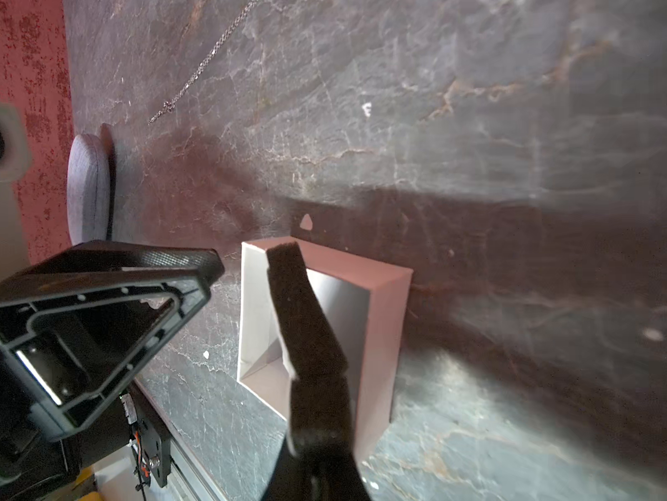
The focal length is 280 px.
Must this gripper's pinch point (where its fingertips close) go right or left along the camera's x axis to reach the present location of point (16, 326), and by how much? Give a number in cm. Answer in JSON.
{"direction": "left", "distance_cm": 11.5}

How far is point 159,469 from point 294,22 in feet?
1.385

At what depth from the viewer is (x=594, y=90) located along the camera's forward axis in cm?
8.4

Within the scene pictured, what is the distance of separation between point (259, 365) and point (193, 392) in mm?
160

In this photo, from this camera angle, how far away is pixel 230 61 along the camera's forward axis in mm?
172

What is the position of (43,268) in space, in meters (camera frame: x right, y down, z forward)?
(-0.144, 0.008, 0.127)

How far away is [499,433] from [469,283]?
0.052m

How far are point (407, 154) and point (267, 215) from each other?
89mm

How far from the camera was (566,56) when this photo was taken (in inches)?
3.41

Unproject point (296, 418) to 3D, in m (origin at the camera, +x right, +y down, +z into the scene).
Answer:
(-0.008, 0.034, 0.061)

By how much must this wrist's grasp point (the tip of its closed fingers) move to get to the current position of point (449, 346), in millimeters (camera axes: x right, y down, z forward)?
(53, -14, 20)

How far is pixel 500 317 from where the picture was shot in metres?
0.105

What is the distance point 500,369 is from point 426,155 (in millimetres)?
78

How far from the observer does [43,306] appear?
102 millimetres

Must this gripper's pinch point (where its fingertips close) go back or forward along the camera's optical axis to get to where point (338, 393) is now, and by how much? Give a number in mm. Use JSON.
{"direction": "back", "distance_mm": 30}

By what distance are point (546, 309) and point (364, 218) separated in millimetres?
71

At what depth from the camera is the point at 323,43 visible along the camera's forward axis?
132 mm

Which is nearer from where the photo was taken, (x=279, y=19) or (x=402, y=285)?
(x=402, y=285)

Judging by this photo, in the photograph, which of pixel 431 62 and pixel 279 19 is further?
pixel 279 19

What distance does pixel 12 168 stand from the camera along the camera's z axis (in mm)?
115

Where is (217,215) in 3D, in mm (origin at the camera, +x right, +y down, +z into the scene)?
(-86, -24, 201)

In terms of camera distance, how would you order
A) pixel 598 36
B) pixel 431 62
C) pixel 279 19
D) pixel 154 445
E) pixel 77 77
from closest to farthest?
pixel 598 36, pixel 431 62, pixel 279 19, pixel 154 445, pixel 77 77

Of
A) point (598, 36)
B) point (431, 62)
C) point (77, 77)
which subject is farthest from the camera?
point (77, 77)

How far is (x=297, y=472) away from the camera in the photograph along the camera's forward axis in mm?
62

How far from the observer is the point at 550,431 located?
0.330 ft

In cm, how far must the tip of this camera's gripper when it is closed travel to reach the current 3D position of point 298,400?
3.8

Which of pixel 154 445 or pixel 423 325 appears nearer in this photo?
pixel 423 325
